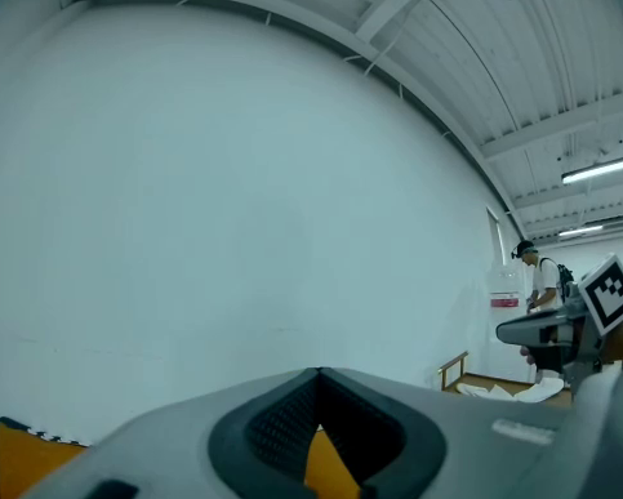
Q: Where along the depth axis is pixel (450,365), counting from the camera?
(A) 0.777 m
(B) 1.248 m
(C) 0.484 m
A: A
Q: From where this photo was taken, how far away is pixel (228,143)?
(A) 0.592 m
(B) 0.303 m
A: A
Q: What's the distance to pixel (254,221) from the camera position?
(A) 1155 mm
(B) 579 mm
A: B
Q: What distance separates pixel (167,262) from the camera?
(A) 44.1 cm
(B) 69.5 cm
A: A
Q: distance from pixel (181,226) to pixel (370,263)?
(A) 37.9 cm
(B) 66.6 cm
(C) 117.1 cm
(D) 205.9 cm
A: B
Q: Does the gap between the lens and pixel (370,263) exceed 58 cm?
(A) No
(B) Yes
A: B
